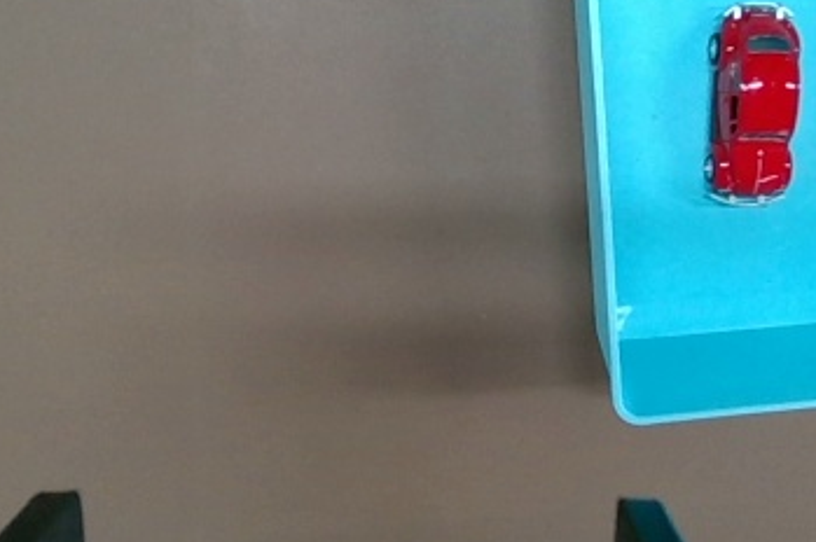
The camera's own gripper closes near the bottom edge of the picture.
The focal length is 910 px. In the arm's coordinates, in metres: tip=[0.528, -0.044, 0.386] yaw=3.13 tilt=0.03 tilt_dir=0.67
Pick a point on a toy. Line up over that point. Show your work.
Toy: at (756, 43)
Going straight down, the gripper lands at: (410, 204)
Gap right in the image ≈ 0.193 m
Gap up in the image ≈ 0.093 m
Image right, in the arm's axes = (cos(yaw), sin(yaw)) = (cos(3.13), sin(3.13)) = (-1.000, 0.012)
Image up, in the arm's axes = (-sin(yaw), cos(yaw)) = (-0.012, -1.000)
Move = gap right * image right + gap up * image up = 0.193 * (-1.000, 0.012) + 0.093 * (-0.012, -1.000) = (-0.194, -0.091) m
Target = tip + move = (0.528, -0.044) + (-0.194, -0.091) = (0.334, -0.135) m
Length of the move = sqrt((-0.194)^2 + (-0.091)^2) = 0.214 m
Lined up before the move (within 0.02 m)? 0.214 >= 0.02, so no
